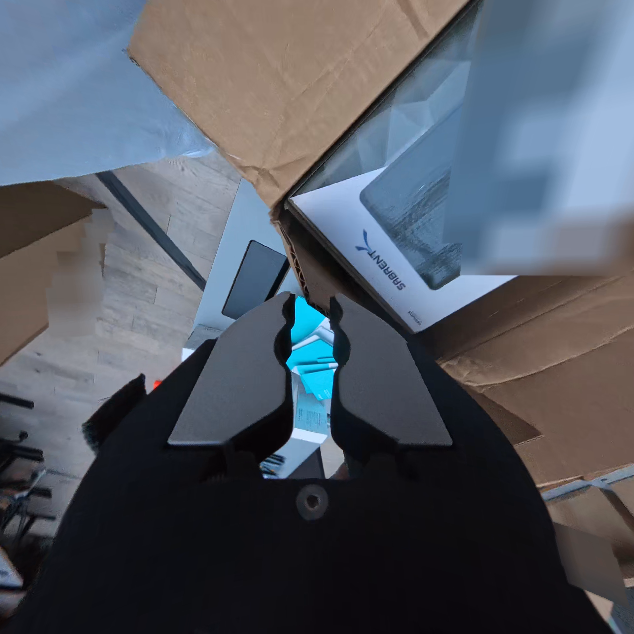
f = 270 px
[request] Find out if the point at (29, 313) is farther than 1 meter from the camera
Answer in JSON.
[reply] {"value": true}
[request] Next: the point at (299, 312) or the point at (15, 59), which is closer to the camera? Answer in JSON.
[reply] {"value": "point at (15, 59)"}
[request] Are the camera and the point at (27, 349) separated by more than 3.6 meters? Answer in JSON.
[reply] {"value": false}
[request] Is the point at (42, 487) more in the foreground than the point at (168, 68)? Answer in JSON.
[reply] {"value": false}
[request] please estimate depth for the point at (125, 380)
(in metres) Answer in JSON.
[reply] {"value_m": 2.28}
